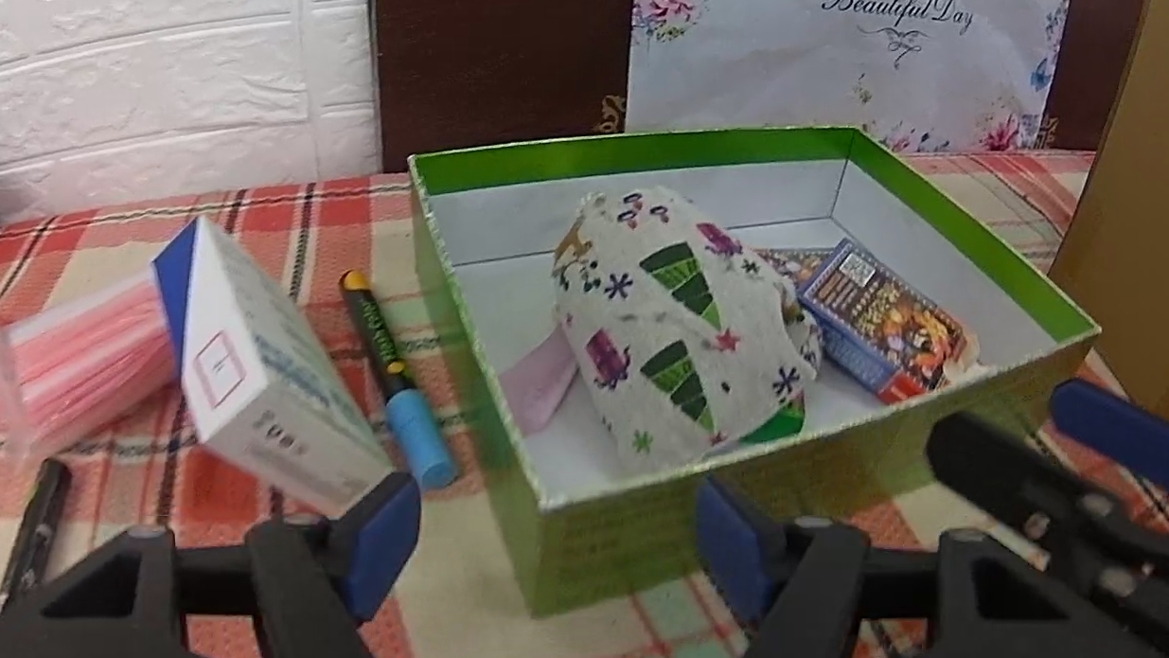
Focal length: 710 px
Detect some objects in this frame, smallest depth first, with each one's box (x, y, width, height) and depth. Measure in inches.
1. green box: [410, 128, 689, 487]; 7.6 in
2. patterned white cloth: [553, 187, 268, 284]; 10.3 in
3. yellow and blue marker: [339, 270, 118, 220]; 10.7 in

